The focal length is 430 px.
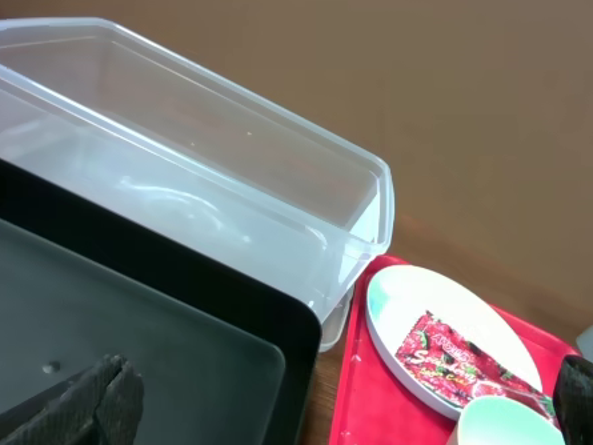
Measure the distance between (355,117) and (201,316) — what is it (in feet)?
1.19

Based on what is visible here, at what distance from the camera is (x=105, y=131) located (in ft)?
0.92

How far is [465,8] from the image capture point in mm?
493

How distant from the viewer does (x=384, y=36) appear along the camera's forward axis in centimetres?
52.7

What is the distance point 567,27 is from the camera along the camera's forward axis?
478 mm

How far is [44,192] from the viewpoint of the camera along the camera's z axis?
12.35 inches

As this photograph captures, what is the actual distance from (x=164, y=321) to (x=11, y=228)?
12.6 centimetres

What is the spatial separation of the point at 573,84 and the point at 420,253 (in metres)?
0.29

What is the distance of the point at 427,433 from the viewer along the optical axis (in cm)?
31.2

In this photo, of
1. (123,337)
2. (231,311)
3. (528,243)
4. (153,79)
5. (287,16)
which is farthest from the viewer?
(528,243)

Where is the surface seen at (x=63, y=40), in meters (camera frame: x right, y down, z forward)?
(-0.196, -0.154, 0.391)

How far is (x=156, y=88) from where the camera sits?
453 mm

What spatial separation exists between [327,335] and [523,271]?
43.3 cm

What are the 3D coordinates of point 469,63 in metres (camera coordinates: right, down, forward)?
(0.216, -0.199, 0.519)

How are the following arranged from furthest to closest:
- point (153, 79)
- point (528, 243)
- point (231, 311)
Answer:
point (528, 243) → point (153, 79) → point (231, 311)

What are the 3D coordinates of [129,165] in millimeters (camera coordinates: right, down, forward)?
(-106, -37, 294)

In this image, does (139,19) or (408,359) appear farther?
(139,19)

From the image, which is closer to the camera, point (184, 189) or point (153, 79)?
point (184, 189)

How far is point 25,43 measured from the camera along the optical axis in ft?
1.17

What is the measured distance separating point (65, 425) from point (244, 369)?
233 millimetres

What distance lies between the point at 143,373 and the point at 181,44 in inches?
17.80

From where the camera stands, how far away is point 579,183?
555 mm
